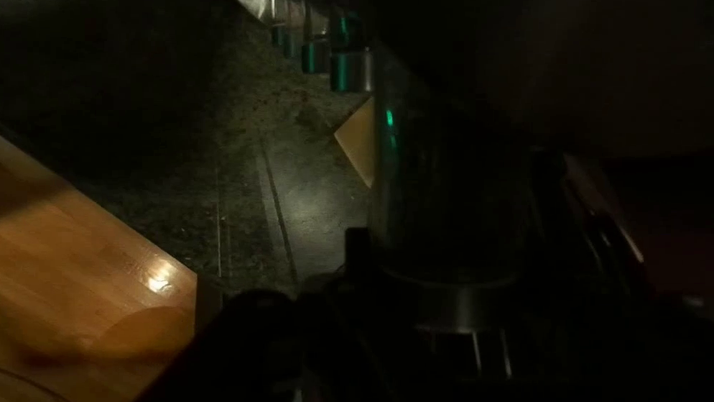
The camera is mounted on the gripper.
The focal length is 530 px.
how far away is point [33, 257] from point [276, 285]
A. 23.1 in
B. 46.5 in
B
Along the viewing direction, how far away is point [234, 112]?
A. 16.9 in
B. 30.3 in
C. 9.5 in
D. 5.3 in
A
What's the z-distance of point [227, 197] from the camera?
A. 5.9 in
B. 10.3 in
C. 18.1 in
C
Tell me the distance from the camera to point [207, 57].
A. 16.0 in
B. 2.2 in
C. 8.3 in
D. 4.3 in
A
Please compute the straight-line distance between point [207, 57] and point [62, 51].
A. 4.0 in
B. 2.2 in
C. 1.3 in
A
